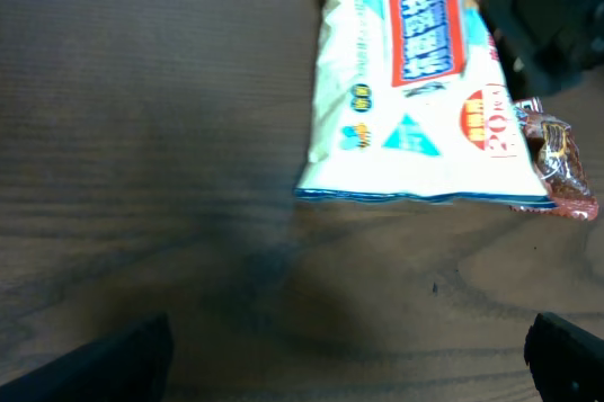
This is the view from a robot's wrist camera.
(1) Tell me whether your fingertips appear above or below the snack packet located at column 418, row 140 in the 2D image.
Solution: Below.
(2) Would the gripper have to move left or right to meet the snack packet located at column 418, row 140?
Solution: Right.
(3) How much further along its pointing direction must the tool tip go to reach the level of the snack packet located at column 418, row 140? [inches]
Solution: 4.4 inches.
